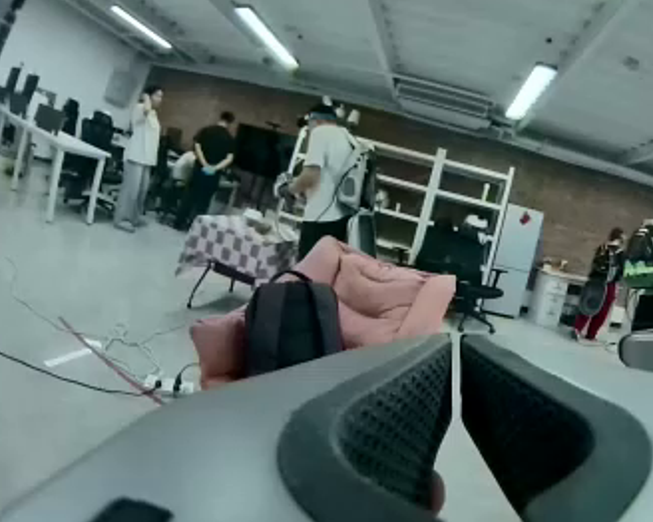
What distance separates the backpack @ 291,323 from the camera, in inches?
Depth: 37.7 in.
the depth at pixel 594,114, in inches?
The camera is 93.3 in from pixel 594,114.
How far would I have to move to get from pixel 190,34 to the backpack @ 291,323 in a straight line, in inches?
Estimated: 223.0 in.
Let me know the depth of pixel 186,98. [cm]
Its depth is about 539.4 cm.
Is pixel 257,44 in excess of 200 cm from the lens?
yes
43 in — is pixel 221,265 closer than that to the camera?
no
